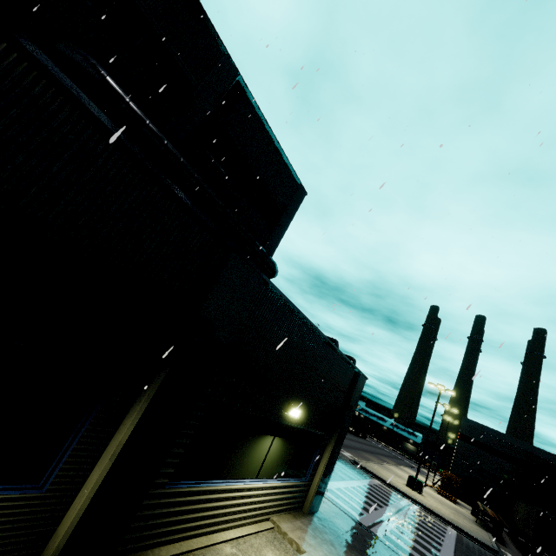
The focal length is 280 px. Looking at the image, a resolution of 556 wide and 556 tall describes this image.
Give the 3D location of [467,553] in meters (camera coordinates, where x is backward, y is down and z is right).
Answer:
(-15.52, 15.39, 10.59)

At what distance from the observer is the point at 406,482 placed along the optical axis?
28562 millimetres

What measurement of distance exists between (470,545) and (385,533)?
38.9ft

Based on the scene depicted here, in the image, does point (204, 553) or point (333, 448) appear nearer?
point (204, 553)

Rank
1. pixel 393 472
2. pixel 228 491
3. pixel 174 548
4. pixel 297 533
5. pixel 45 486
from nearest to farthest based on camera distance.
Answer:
1. pixel 45 486
2. pixel 174 548
3. pixel 228 491
4. pixel 297 533
5. pixel 393 472

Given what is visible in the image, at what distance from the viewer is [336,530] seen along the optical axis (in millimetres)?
9086

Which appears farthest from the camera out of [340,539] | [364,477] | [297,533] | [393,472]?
[393,472]

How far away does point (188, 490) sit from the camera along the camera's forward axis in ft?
17.1

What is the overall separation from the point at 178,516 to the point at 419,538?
49.1 feet

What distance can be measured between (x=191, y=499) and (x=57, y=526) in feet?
7.61

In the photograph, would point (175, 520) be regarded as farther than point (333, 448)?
No

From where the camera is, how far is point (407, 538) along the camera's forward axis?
12820mm

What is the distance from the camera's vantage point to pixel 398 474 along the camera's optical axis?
3152 cm

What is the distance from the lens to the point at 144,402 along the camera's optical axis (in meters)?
4.04

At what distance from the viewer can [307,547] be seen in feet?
23.6

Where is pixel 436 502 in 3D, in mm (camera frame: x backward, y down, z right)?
(-26078, 21066, 14873)

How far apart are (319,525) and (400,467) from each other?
134ft

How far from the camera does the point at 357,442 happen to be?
48.4 m

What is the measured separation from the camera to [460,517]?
81.8ft

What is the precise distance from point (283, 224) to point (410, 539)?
56.9 feet

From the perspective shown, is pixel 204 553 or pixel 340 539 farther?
pixel 340 539

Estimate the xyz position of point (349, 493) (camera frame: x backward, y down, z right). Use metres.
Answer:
(-15.08, 11.71, 3.89)

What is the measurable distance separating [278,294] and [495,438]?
52.2 meters
